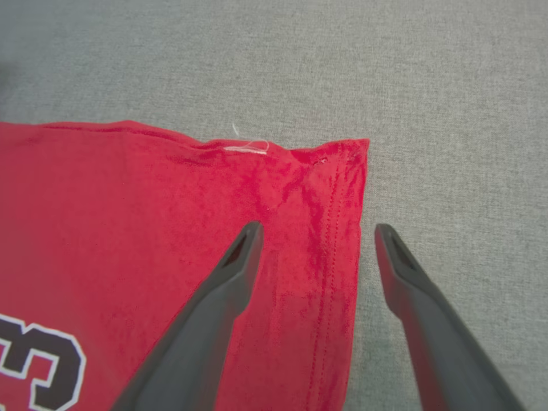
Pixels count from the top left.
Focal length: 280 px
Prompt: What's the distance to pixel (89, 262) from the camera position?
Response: Pixel (89, 262) sits about 173 millimeters away.

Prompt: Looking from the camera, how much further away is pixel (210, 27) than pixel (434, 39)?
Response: Pixel (210, 27) is farther by 35 millimeters.

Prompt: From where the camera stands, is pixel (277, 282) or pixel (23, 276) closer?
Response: That would be pixel (277, 282).

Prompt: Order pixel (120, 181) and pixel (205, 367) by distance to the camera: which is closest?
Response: The closer one is pixel (205, 367).

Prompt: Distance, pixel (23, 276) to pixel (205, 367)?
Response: About 178 millimeters apart.

